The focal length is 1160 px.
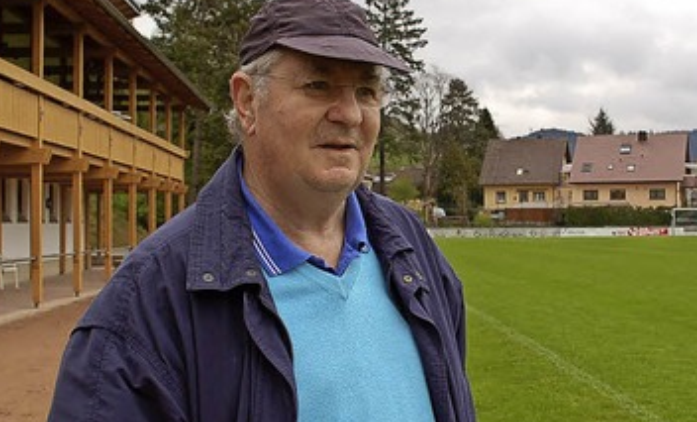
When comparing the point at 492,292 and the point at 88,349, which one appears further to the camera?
the point at 492,292

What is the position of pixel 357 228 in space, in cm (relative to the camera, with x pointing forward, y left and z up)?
(283, -2, -4)

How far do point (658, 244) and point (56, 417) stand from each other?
167ft

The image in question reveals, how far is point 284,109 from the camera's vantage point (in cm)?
270

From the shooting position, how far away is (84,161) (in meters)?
22.9

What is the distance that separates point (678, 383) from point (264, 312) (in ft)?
32.2

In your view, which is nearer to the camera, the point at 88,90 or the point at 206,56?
the point at 88,90

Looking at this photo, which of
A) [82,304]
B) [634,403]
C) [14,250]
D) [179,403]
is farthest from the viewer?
[14,250]

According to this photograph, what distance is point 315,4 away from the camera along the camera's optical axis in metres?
2.65

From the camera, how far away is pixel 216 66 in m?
56.9

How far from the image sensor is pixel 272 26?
8.78 ft

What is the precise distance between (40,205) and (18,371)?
7.88 m

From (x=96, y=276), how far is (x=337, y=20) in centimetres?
3054

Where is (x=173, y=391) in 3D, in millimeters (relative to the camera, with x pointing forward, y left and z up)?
(2289, 334, -345)

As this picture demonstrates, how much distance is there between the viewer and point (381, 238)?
2.85 metres

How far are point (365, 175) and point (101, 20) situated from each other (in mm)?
21551

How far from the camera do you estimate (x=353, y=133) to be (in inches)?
108

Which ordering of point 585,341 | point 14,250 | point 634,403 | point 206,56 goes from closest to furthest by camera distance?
point 634,403 < point 585,341 < point 14,250 < point 206,56

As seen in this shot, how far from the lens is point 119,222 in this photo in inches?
2302

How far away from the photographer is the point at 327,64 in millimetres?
2689

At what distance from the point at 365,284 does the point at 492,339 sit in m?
13.5

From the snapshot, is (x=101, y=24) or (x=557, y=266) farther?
(x=557, y=266)

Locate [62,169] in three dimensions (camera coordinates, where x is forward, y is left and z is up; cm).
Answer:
(2326, 556, 82)
